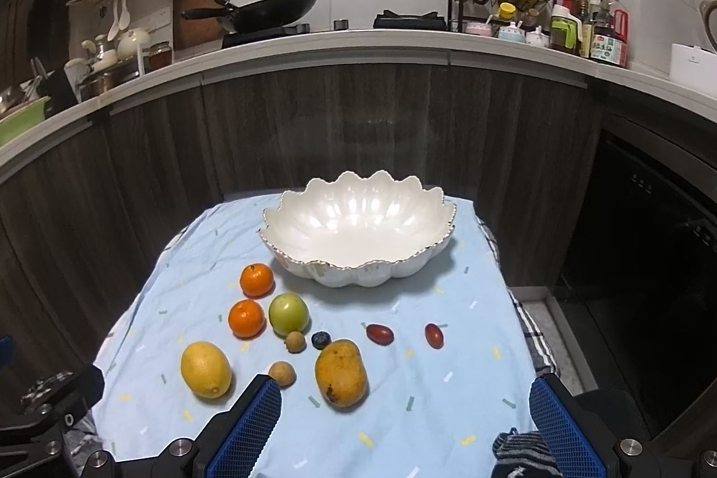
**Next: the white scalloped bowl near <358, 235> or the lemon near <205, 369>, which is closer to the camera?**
The lemon.

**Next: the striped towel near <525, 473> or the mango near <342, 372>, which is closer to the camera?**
The striped towel.

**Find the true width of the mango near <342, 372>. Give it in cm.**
Approximately 4.9 centimeters.

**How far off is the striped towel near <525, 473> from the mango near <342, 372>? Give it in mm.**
Approximately 182 millimeters.

